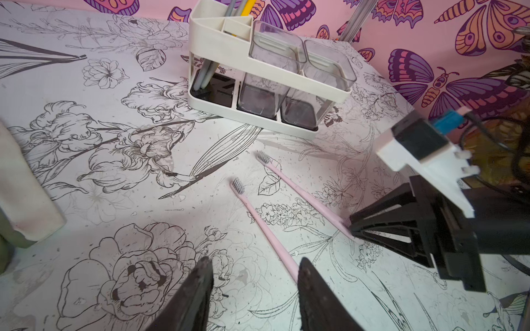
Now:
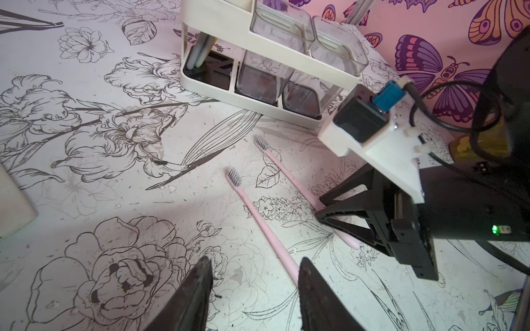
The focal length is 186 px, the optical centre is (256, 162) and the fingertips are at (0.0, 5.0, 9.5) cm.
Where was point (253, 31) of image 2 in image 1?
[252, 56]
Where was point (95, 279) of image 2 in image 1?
[116, 279]
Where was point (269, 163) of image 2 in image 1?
[269, 172]
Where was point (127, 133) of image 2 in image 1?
[141, 149]
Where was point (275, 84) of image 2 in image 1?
[273, 100]
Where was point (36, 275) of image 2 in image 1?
[65, 275]
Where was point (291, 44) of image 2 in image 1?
[286, 66]
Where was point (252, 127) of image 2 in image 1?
[253, 140]
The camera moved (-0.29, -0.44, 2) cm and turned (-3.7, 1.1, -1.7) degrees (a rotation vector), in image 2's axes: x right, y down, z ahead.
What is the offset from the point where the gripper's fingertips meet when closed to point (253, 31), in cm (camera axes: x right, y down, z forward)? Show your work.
In image 1: (252, 56)
Lens distortion: small
Without the rotation = (252, 56) rotated by (3.7, -1.1, 1.7) degrees = (252, 39)
Parallax in y = 39 - 31 = 8 px, too small to triangulate
Depth ≈ 20.2 cm
Right of the camera ≈ -0.3 cm
Down from the camera ≈ -13.3 cm
From the fingertips = (right, down, depth) - fingertips = (-0.3, -13.3, 20.2) - (0.0, 5.0, 9.5) = (-0.3, -18.3, 10.7) cm
Is that point where the fingertips would close? no
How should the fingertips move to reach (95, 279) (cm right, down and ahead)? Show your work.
In image 1: (116, 279)
Lens distortion: small
Without the rotation = (116, 279) rotated by (3.7, -1.1, 1.7) degrees = (112, 260)
Parallax in y = 260 - 279 = -19 px
Pixels from centre = 260 - 162 = 98 px
Depth = (focal length * move down - pixels from centre * move ahead) / parallax = (186 * (-0.44) - 98 * 2) / (-19) = (-81.84 - 196) / (-19) = -277.84 / (-19) = 14.6 cm
Right of the camera ≈ -12.6 cm
Down from the camera ≈ 8.7 cm
From the fingertips = (right, down, depth) - fingertips = (-12.6, 8.7, 14.6) - (0.0, 5.0, 9.5) = (-12.6, 3.7, 5.1) cm
Is that point where the fingertips would close? no
